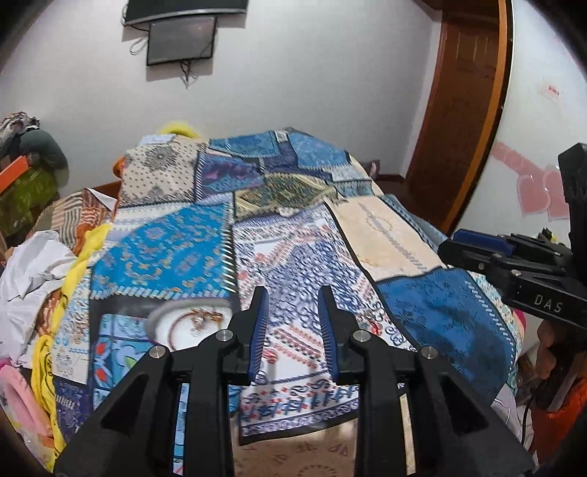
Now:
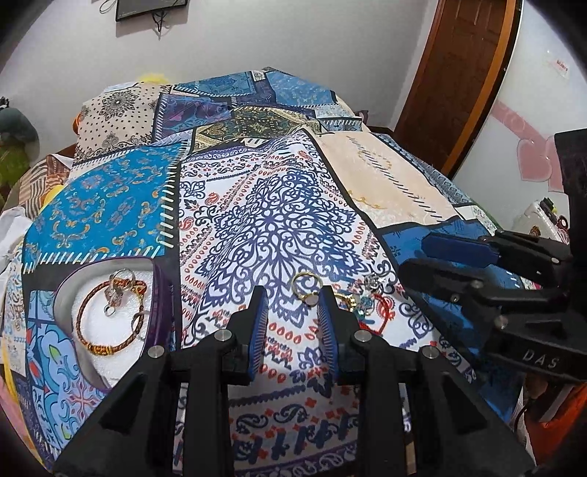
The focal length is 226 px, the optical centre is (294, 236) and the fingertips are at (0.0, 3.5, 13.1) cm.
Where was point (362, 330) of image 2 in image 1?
[361, 330]
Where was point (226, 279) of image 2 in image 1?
[280, 312]
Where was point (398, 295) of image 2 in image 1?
[385, 322]
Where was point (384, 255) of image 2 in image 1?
[377, 298]
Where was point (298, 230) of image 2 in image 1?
[323, 283]
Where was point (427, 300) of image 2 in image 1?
[404, 325]
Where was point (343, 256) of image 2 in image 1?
[351, 299]
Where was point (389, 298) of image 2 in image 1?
[379, 324]
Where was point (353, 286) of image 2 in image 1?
[357, 316]
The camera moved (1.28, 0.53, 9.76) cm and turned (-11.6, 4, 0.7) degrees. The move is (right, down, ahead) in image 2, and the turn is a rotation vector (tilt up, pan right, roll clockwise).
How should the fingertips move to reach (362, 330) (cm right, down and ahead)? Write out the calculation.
In image 1: (361, 330)
Lens distortion: too large to triangulate
Depth by eye: about 8.0 cm
Right of the camera: about 2.6 cm
Down from the camera: about 3.6 cm
Offset = (right, down, depth) - fingertips = (2.6, 3.6, 8.0) - (0.0, 3.5, 13.1) = (2.6, 0.1, -5.1) cm
Between the fingers? maybe
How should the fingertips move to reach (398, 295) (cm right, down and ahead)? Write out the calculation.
In image 1: (385, 322)
Lens distortion: too large to triangulate
Depth by eye: about 13.3 cm
Right of the camera: about 6.8 cm
Down from the camera: about 3.8 cm
Offset = (right, down, depth) - fingertips = (6.8, 3.8, 13.3) - (0.0, 3.5, 13.1) = (6.8, 0.3, 0.2) cm
Between the fingers? no
